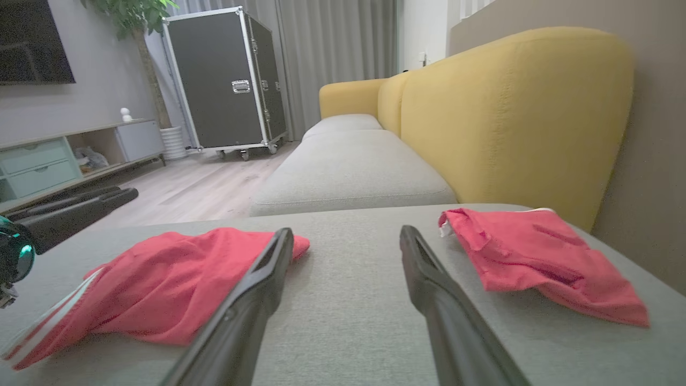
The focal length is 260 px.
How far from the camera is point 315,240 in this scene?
38.6cm

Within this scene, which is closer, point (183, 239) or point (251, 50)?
point (183, 239)

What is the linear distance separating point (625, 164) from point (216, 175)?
8.170 ft

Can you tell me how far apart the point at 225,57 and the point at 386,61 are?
76.81 inches

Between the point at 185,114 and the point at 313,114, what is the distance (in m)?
1.721

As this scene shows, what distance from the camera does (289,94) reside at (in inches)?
136.66

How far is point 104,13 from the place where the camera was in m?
2.451

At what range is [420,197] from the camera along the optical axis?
2.188 feet

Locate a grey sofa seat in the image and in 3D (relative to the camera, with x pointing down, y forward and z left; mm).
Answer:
(348, 177), at (-104, 739, -14)

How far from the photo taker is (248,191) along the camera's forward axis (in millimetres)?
1847

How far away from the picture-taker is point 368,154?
94.5 cm

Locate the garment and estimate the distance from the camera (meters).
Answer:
(172, 279), 0.245 meters

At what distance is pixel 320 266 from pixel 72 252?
16.62 inches

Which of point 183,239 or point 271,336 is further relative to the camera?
point 183,239

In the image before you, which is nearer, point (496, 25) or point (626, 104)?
point (626, 104)

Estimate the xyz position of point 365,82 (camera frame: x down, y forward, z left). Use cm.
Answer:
(-134.5, 268.1, -22.7)

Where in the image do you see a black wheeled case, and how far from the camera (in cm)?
(225,80), 240.1 cm

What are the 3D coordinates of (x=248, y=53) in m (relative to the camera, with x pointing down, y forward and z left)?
(-1.428, 2.314, 0.838)

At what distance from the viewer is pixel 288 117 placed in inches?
140.68

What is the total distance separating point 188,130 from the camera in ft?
11.716
